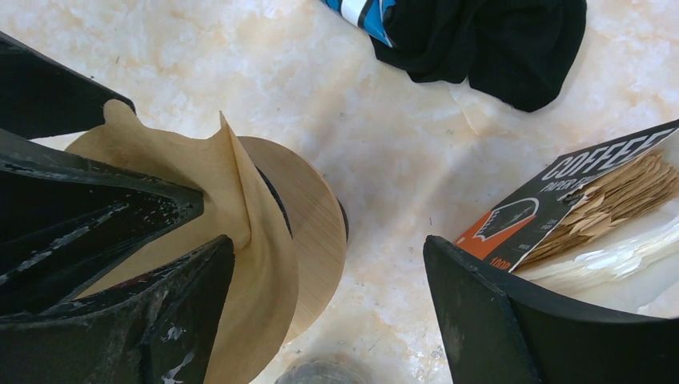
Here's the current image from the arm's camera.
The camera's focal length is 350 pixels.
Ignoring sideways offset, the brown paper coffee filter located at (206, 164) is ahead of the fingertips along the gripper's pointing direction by 1.1 cm.
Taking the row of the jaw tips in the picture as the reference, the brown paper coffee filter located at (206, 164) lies above it.
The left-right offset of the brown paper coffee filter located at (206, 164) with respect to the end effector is 4.6 cm left.
